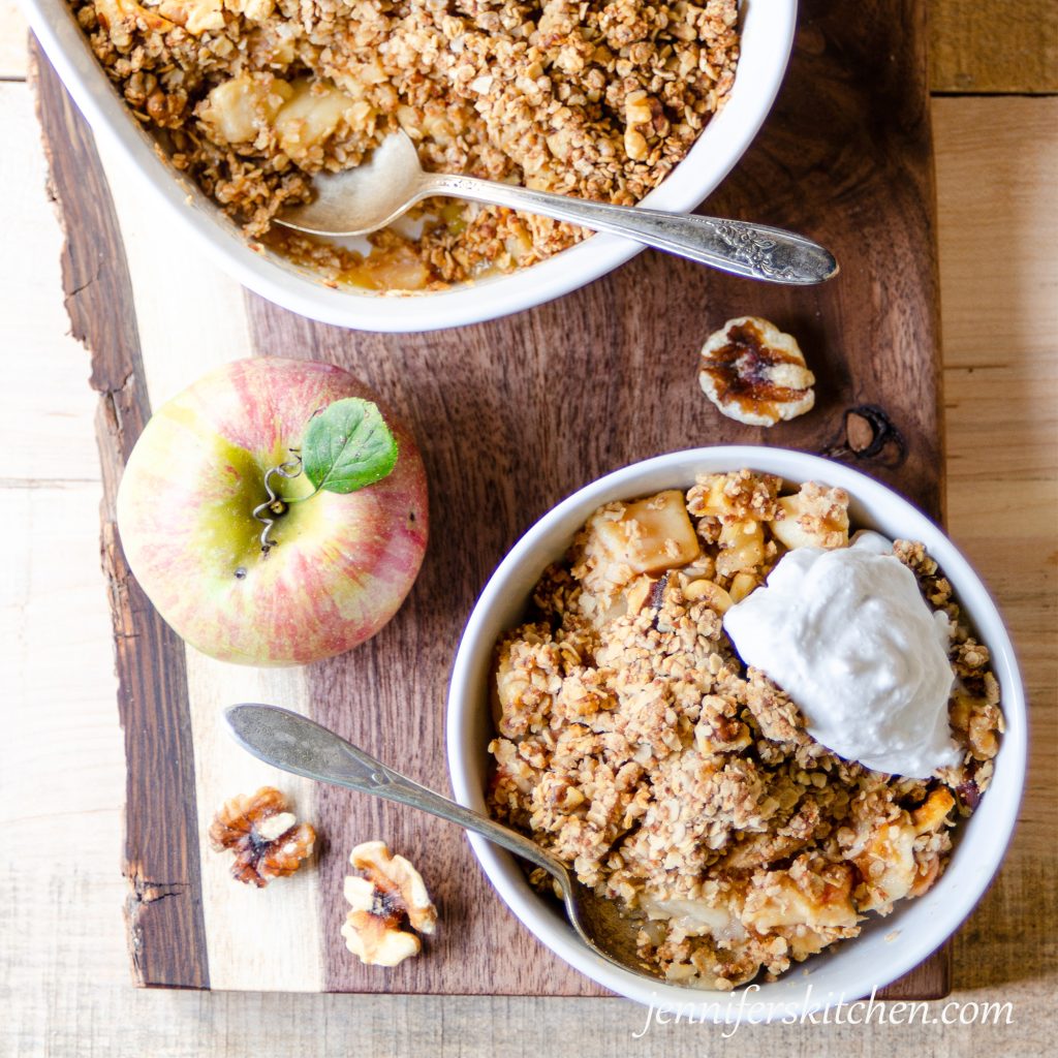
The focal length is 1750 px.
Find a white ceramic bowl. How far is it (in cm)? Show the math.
Position in the image: (879, 934)
Edge pixels: (520, 540), (952, 930)
Size in pixels = sqrt((952 - 520)^2 + (930 - 540)^2) = 582 px
Real size: about 14.2 cm
Distance from the camera = focal length * real size / size in pixels = 1750 * 14.2 / 582 = 42.7 cm
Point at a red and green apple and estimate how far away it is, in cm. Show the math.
Position in the image: (287, 537)
Edge pixels: (126, 470), (423, 555)
Size in pixels = sqrt((423 - 126)^2 + (555 - 470)^2) = 309 px
Real size: about 7.7 cm
Distance from the camera = focal length * real size / size in pixels = 1750 * 7.7 / 309 = 43.6 cm
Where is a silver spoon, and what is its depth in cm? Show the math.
Position in the image: (652, 228)
Edge pixels: (313, 182), (834, 262)
Size in pixels = sqrt((834 - 313)^2 + (262 - 182)^2) = 527 px
Real size: about 13.1 cm
Distance from the camera = focal length * real size / size in pixels = 1750 * 13.1 / 527 = 43.5 cm
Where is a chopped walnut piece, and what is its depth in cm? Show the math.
Position in the image: (385, 907)
Edge pixels: (378, 841), (392, 965)
Size in pixels = sqrt((392 - 378)^2 + (965 - 841)^2) = 125 px
Real size: about 3.3 cm
Distance from the camera = focal length * real size / size in pixels = 1750 * 3.3 / 125 = 46.2 cm
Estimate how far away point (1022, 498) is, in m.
0.504
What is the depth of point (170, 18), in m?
0.426
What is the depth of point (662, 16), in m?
0.432
